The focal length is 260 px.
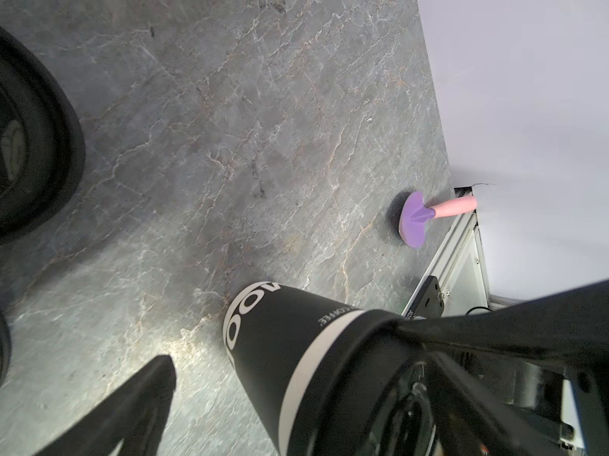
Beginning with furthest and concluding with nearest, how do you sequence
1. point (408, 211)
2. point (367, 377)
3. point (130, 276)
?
1. point (408, 211)
2. point (130, 276)
3. point (367, 377)

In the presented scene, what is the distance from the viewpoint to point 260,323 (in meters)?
0.144

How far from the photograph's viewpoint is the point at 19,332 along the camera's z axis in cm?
11.8

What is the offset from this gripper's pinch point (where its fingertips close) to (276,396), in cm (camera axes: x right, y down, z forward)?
(-0.7, 1.6, 1.2)

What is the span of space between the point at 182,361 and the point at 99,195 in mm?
109

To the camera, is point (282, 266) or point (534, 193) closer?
point (282, 266)

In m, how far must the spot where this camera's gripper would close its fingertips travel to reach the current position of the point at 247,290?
0.103

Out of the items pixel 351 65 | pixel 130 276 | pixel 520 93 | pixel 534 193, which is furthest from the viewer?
pixel 534 193

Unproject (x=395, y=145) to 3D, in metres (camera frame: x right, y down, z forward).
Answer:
(0.115, -0.099, 0.332)

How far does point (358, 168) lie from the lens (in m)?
0.283

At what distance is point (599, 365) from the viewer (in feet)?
0.345

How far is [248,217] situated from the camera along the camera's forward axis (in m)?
0.197

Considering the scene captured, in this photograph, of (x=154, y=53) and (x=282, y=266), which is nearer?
(x=154, y=53)

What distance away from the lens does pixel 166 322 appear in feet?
0.529

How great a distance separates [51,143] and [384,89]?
1.035 feet

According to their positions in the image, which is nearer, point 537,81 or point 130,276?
point 130,276

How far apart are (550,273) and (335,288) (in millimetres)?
522

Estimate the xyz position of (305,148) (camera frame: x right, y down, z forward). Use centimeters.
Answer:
(0.1, -6.8, 23.2)

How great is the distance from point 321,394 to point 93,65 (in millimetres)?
184

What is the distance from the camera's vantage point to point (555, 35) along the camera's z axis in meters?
0.322

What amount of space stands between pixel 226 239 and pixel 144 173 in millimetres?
66

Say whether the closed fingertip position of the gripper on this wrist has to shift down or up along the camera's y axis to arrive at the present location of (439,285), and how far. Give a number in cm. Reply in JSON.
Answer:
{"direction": "down", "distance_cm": 3.6}

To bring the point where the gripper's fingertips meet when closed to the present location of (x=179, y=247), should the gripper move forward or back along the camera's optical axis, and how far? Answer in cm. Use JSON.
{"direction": "forward", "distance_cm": 7.0}

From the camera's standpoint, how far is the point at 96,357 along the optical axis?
0.453ft

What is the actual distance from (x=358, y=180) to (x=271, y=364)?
213mm

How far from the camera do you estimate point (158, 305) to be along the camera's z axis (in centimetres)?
15.7

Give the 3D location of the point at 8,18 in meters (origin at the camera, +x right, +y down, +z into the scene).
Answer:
(-0.136, -0.090, 0.111)
